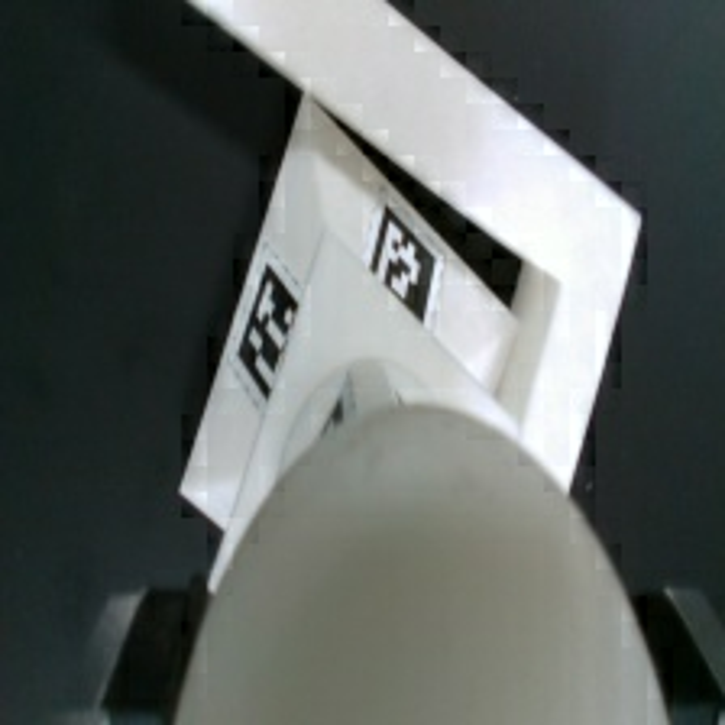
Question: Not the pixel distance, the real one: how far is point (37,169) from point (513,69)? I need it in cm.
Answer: Best guess: 15.9 centimetres.

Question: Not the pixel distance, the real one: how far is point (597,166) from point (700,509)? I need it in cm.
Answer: Best guess: 9.4 centimetres.

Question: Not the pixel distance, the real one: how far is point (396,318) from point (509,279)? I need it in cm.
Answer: Best guess: 8.3 centimetres.

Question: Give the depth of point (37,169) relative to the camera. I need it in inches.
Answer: That's 6.5 inches.

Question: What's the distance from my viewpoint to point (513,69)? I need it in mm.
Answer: That's 178 millimetres.

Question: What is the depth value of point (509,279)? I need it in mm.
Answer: I'd estimate 187 millimetres.

